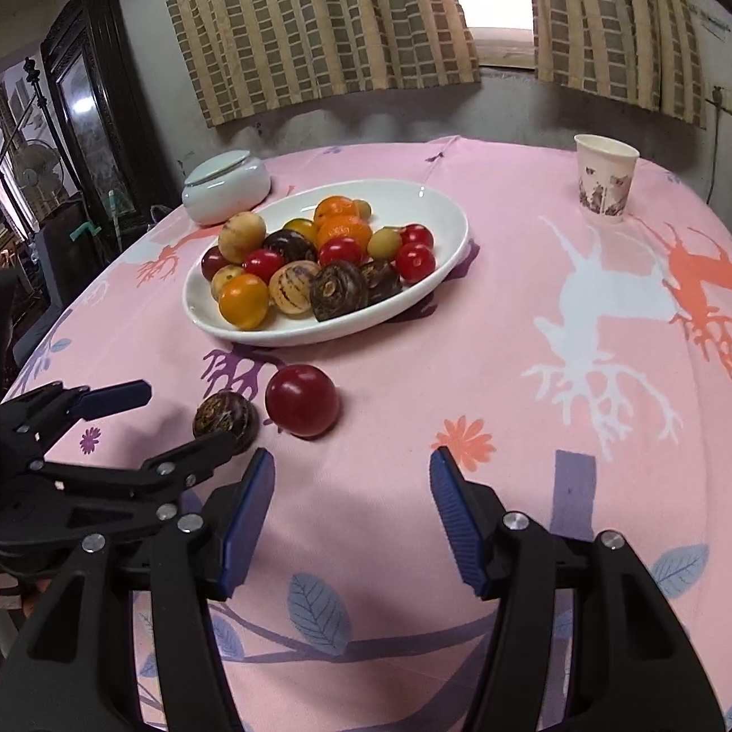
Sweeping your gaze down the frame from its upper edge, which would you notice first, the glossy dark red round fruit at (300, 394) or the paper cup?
the paper cup

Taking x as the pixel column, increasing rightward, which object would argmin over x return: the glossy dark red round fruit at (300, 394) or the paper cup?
the glossy dark red round fruit

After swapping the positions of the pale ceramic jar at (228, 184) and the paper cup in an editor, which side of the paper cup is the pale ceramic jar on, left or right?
right

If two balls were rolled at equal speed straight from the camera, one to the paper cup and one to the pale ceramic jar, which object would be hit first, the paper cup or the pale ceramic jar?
the paper cup

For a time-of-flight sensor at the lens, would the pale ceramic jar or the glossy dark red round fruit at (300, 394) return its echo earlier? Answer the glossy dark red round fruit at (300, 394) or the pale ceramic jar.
the glossy dark red round fruit

